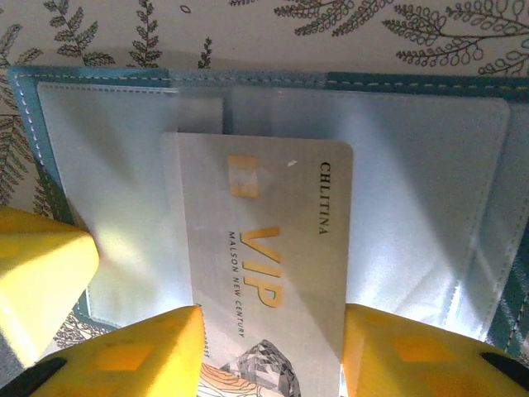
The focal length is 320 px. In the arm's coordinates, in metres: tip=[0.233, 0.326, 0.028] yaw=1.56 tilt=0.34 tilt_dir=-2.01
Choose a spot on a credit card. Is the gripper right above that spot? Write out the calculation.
Credit card: at (264, 265)
Where the gripper would land: (271, 320)
Error right in the image ≈ -0.001 m
Error up in the image ≈ 0.018 m
Image right, in the arm's axes = (cos(yaw), sin(yaw)) = (cos(1.56), sin(1.56)) = (0.011, 1.000)
Image up, in the arm's axes = (-sin(yaw), cos(yaw)) = (-1.000, 0.011)
Move = error right × image right + error up × image up = -0.001 × (0.011, 1.000) + 0.018 × (-1.000, 0.011) = (-0.018, -0.001) m
Target = tip + move = (0.233, 0.326) + (-0.018, -0.001) = (0.215, 0.325) m
Length of the move = √((-0.018)² + (-0.001)²) = 0.018 m
Lined up (within 0.02 m)? 0.018 < 0.02, so yes
